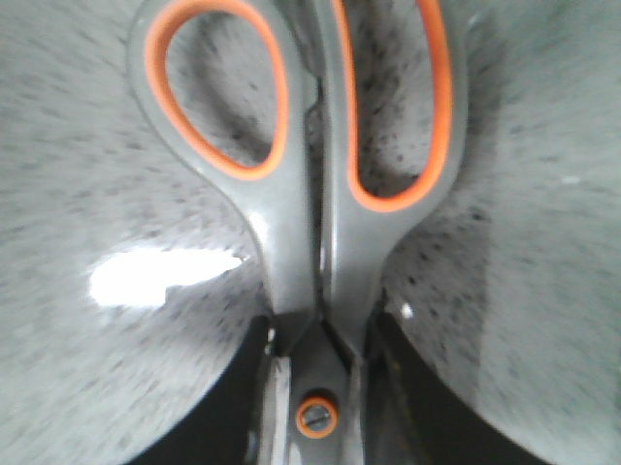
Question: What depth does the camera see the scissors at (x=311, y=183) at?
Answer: about 11.4 centimeters

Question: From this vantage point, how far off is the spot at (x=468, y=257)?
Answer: about 14.4 centimeters

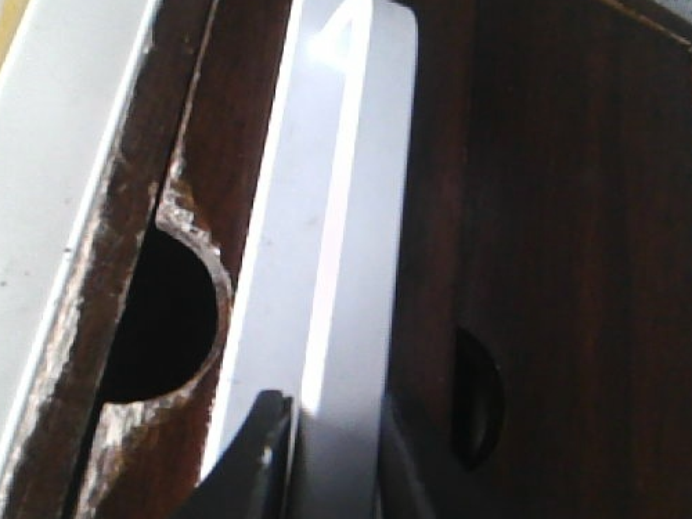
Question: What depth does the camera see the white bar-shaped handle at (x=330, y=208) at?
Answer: about 12.0 centimeters

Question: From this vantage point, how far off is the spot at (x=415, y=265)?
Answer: about 15.6 centimeters

